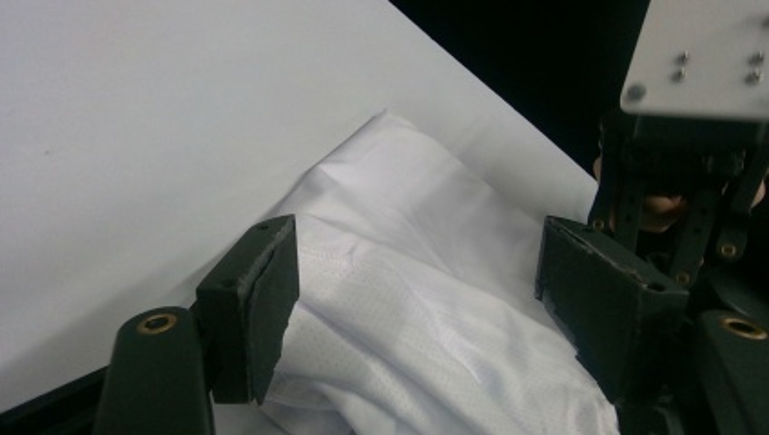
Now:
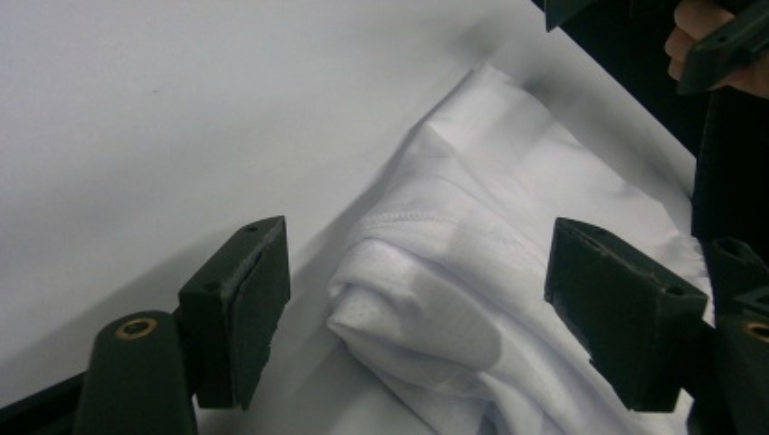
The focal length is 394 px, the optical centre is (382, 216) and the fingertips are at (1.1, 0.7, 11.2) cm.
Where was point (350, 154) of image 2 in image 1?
[239, 200]
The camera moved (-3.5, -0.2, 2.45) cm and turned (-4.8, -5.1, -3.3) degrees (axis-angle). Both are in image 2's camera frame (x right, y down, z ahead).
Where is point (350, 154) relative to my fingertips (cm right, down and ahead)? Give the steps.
In image 1: (239, 200)
Lens distortion: small
Corrected for the turn = (239, 200) rotated by (4.8, 5.1, 3.3) degrees = (279, 161)
Disparity in x = 279 - 350 = -71 px
Pixels from centre = 279 - 382 = -103 px
Depth = (focal length · move right - pixels from centre · move ahead) / disparity = (394 · (-3.5) - (-103) · 2.45) / (-71) = (-1379 - (-252.35)) / (-71) = -1126.65 / (-71) = 15.9 cm
Right of the camera = (x - centre x) · depth / focal length = (350 - 382) · 15.9 / 394 = -1.3 cm
Down from the camera = (y - centre y) · depth / focal length = (154 - 216) · 15.9 / 394 = -2.5 cm
From the fingertips = (right, down, depth) - fingertips = (-1.3, -2.5, 15.9) - (1.1, 0.7, 11.2) = (-2.4, -3.2, 4.7) cm
Is that point where the fingertips would close? no
